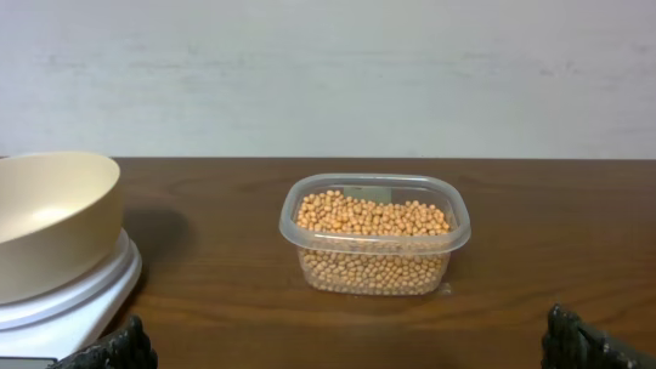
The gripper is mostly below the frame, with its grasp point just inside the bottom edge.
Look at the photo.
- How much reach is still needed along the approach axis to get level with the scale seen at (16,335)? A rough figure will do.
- 15 cm
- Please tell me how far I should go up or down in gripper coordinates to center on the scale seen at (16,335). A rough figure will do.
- 13 cm down
